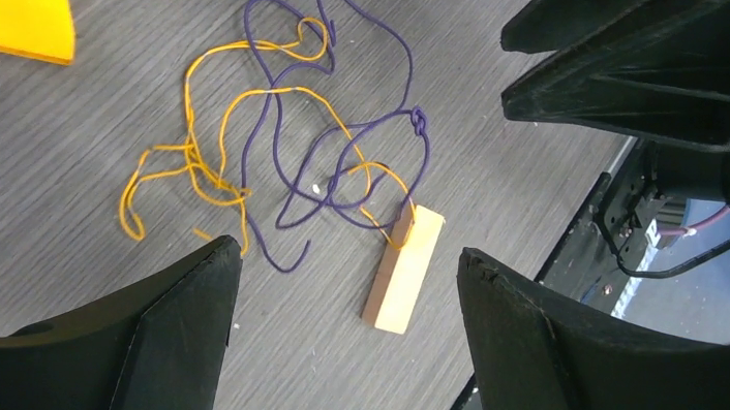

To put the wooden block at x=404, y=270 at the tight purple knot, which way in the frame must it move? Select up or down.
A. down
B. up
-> B
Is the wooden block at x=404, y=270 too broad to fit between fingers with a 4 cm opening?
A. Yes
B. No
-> B
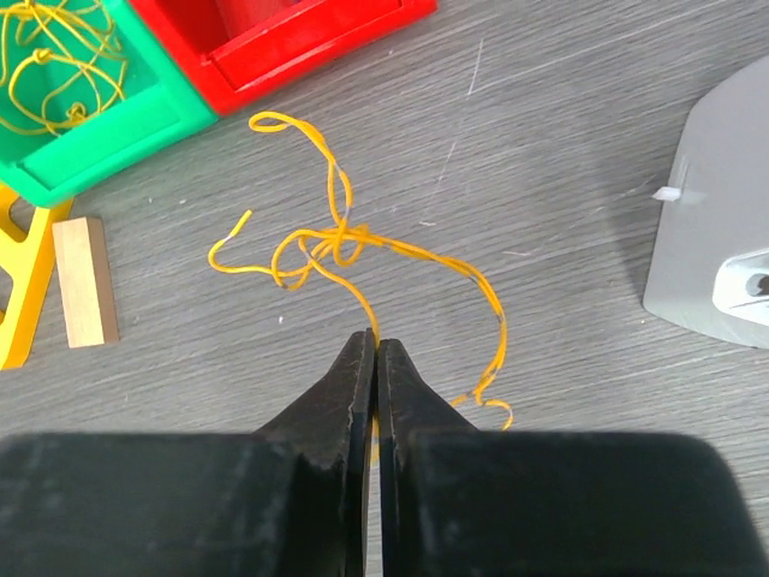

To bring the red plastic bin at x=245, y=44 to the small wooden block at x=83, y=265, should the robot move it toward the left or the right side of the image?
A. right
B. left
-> B
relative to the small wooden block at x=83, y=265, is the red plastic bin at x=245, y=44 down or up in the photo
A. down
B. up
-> B
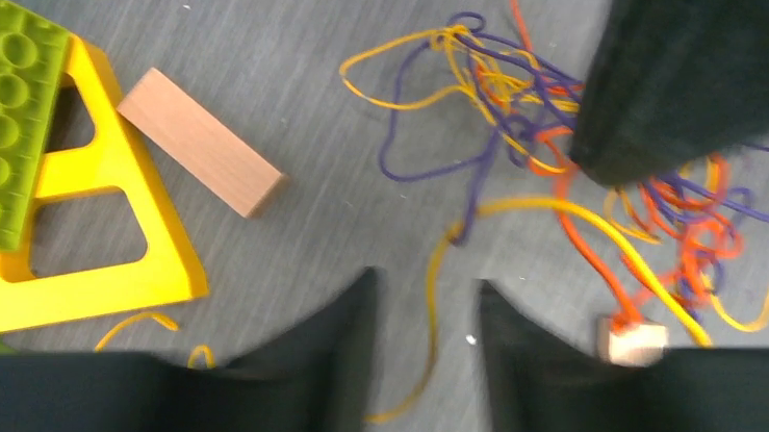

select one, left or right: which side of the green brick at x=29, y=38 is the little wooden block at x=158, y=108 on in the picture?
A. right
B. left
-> A
